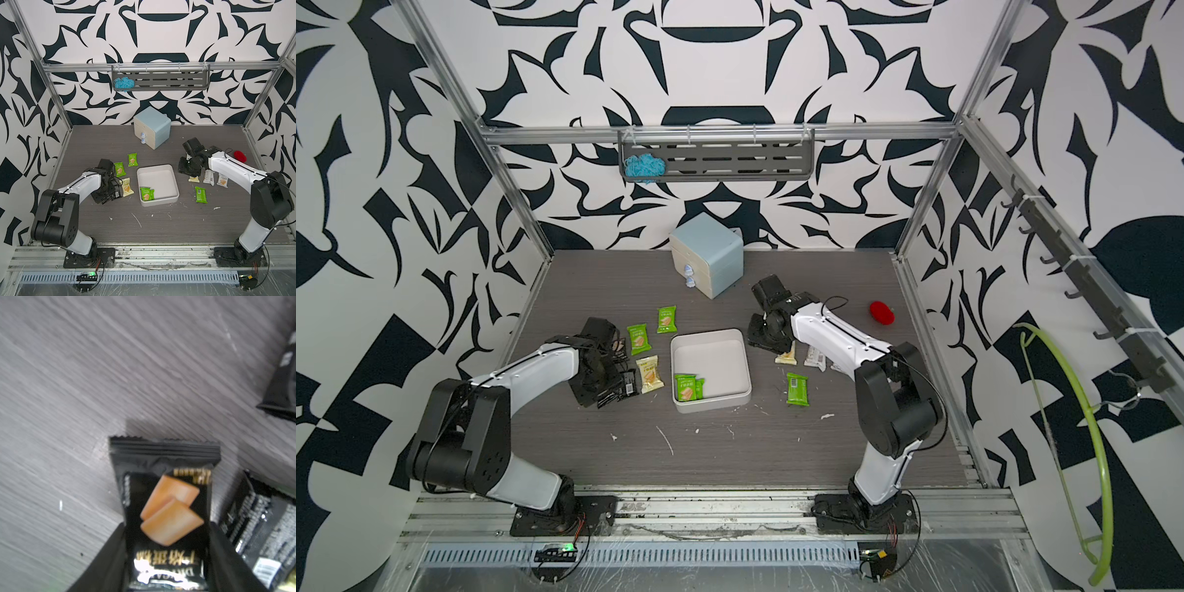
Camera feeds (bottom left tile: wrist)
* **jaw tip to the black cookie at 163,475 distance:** 4.3 cm.
